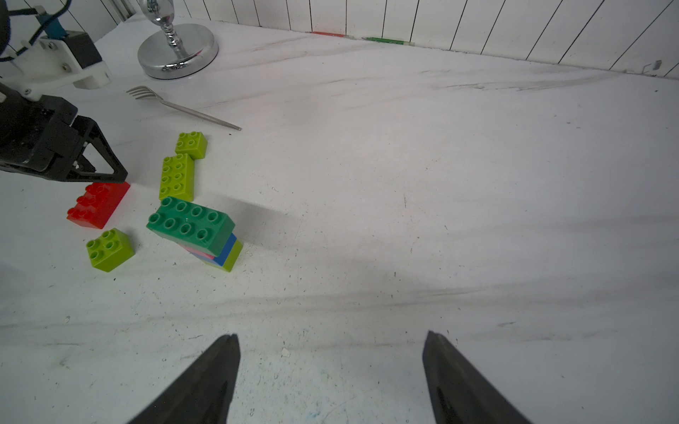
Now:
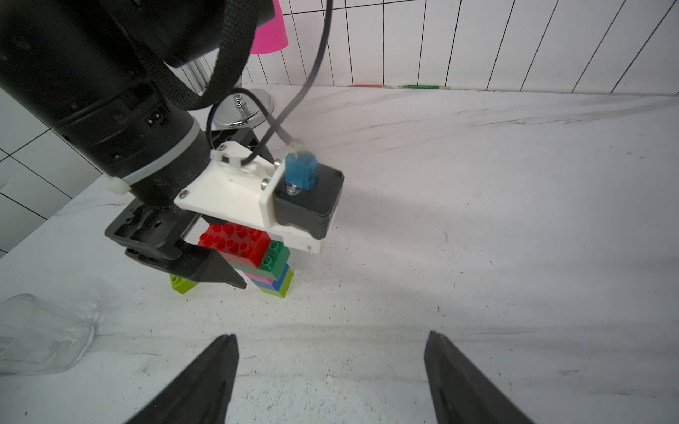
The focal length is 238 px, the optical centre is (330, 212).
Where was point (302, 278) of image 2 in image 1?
[254, 249]
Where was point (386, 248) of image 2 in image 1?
[345, 215]
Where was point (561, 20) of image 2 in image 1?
out of view
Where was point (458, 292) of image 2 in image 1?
[415, 257]
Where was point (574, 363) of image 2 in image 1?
[511, 315]
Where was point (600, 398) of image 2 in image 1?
[528, 344]
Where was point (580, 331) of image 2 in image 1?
[517, 287]
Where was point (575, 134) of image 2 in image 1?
[526, 102]
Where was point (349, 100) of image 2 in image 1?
[307, 49]
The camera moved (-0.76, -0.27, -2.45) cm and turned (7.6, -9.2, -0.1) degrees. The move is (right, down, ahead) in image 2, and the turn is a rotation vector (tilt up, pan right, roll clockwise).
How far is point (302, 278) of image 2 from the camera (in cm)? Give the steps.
Same point in image 1: (254, 249)
Lens distortion: small
Without the rotation = (254, 249) rotated by (-7.6, 9.2, 0.1) degrees = (293, 280)
Disparity in x = 293 - 302 = -9 px, too small to triangulate
Estimated depth ≈ 29.6 cm
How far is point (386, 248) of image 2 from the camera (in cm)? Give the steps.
Same point in image 1: (345, 215)
Lens distortion: small
Without the rotation = (345, 215) rotated by (-7.6, 9.2, 0.1) degrees = (384, 247)
Disparity in x = 384 - 386 = -2 px, too small to triangulate
Estimated depth ≈ 30.0 cm
